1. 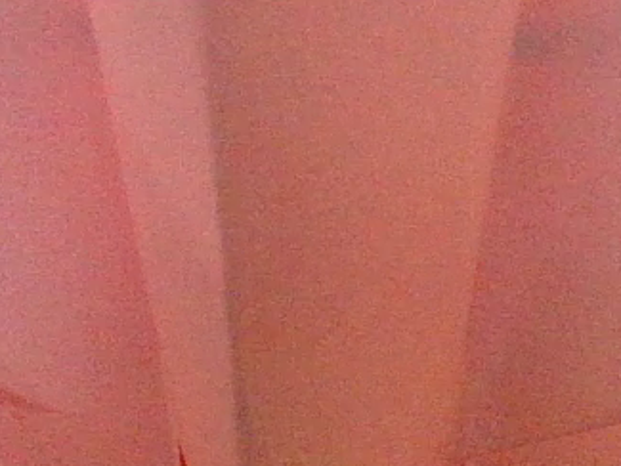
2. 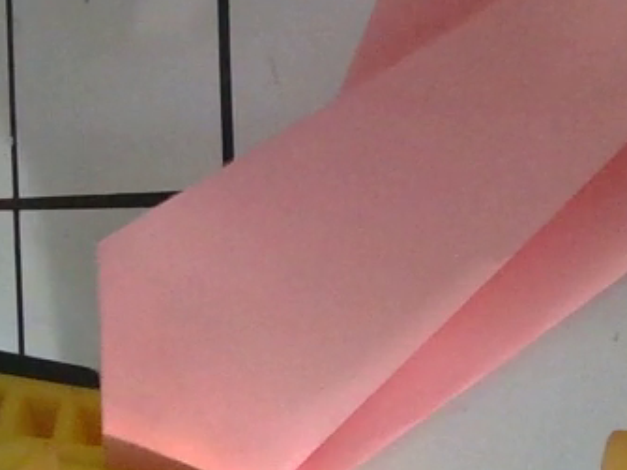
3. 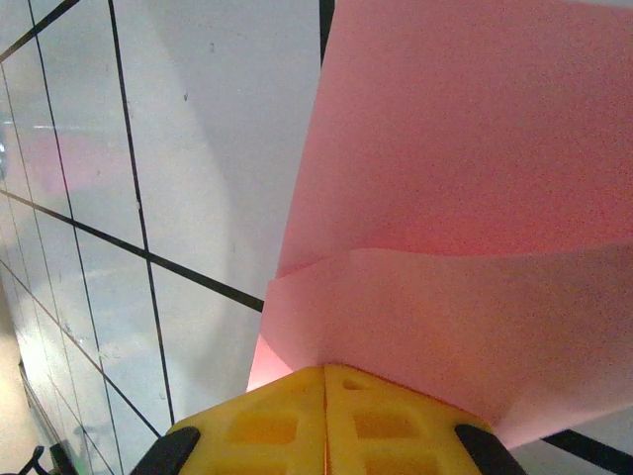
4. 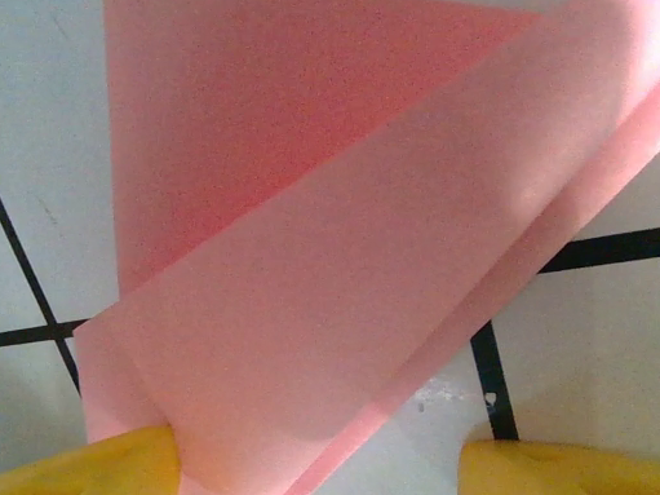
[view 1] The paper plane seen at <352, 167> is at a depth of 7.8 cm.
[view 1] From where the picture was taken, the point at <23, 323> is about 9.2 cm away.
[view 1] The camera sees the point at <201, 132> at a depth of 7.8 cm.
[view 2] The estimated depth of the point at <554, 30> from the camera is 11.5 cm.
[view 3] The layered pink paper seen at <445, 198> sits 6.5 cm from the camera.
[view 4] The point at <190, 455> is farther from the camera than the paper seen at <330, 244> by 3.0 cm.
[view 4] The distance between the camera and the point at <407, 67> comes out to 6.6 cm.
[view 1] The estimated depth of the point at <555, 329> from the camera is 8.7 cm.
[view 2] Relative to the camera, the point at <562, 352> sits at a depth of 12.2 cm.
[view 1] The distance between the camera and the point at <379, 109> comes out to 7.9 cm.
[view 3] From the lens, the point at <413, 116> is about 6.5 cm away.
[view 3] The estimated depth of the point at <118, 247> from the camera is 18.0 cm.
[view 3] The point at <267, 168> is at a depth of 9.4 cm.
